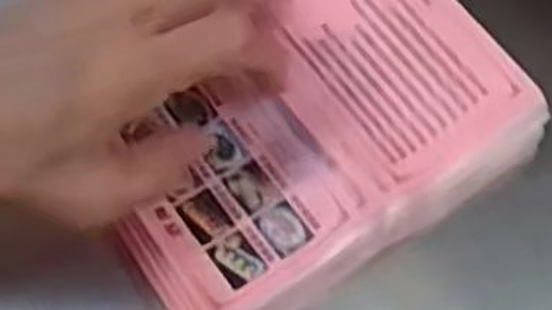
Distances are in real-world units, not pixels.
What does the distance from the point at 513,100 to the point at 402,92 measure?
0.04 metres

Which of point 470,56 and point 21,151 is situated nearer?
point 21,151

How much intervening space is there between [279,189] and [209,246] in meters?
0.04

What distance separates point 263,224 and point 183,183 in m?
0.04

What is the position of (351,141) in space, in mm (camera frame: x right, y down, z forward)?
(30, -6, 390)

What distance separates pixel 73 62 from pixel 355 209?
125 mm

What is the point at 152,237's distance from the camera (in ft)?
1.20

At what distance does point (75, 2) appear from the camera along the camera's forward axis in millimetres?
339

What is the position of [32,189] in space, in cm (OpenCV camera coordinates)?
(-7.9, 1.1, 32.0)

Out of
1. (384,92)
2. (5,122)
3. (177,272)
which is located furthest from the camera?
(384,92)

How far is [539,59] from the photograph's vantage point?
493mm

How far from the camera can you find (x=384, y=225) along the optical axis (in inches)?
14.95

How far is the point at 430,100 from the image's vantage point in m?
0.40

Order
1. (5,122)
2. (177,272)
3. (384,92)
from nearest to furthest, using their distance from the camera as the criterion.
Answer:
(5,122) → (177,272) → (384,92)

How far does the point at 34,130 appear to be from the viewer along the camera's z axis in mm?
313

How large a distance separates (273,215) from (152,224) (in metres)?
0.05

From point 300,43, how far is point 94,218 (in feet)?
0.40

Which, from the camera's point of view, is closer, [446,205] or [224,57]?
[224,57]

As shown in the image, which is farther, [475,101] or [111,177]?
[475,101]

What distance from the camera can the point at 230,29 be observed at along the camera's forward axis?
13.35 inches

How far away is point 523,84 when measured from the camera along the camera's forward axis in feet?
1.27

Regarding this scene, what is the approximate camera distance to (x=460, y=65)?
0.40 meters

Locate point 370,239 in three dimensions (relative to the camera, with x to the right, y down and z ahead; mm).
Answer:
(37, 33, 380)
